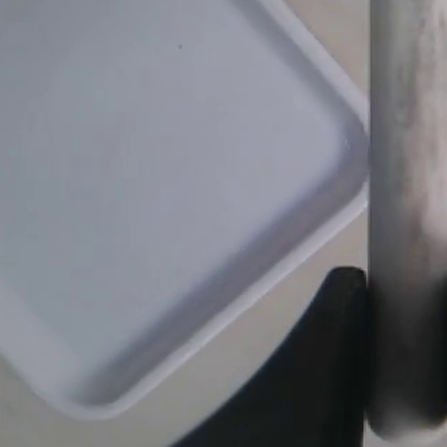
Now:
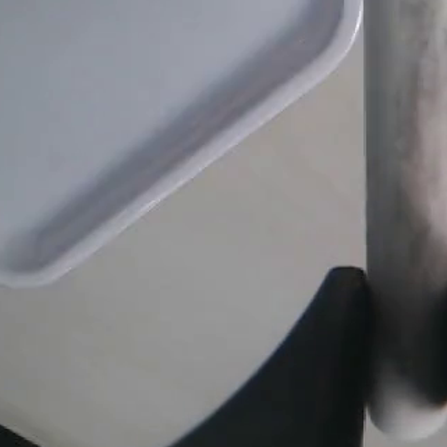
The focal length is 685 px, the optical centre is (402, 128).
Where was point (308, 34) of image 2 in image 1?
[341, 182]
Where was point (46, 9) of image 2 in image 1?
[126, 174]
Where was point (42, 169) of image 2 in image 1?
[116, 310]
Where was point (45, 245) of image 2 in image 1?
[116, 379]
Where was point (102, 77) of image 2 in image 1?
[170, 227]
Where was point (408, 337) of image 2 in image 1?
moved
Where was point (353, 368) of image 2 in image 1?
on the gripper
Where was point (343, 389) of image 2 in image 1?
on the gripper
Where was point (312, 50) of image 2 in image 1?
[345, 195]
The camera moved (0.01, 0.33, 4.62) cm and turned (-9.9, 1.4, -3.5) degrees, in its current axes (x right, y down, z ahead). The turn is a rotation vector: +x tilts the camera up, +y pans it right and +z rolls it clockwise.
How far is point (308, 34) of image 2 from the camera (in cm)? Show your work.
In image 1: (341, 182)
Lens distortion: small
Without the rotation = (341, 182) rotated by (9.9, -1.4, 3.5) degrees = (324, 59)
Shift in y = 59 - 34 = 25 px
Pixels from centre = 59 - 128 = -69 px
Depth = (focal length * move down - pixels from centre * move ahead) / shift = (685 * 0.33 - (-69) * 4.62) / 25 = (226.05 - (-318.78)) / 25 = 544.83 / 25 = 21.8 cm
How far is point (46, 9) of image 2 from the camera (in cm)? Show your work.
In image 1: (126, 174)
Lens distortion: small
Without the rotation = (126, 174) rotated by (9.9, -1.4, 3.5) degrees = (106, 37)
Shift in x = 106 - 46 = 60 px
Pixels from centre = 106 - 402 = -296 px
Depth = (focal length * move right - pixels from centre * move ahead) / shift = (685 * 0.01 - (-296) * 4.62) / 60 = (6.85 - (-1367.52)) / 60 = 1374.37 / 60 = 22.9 cm
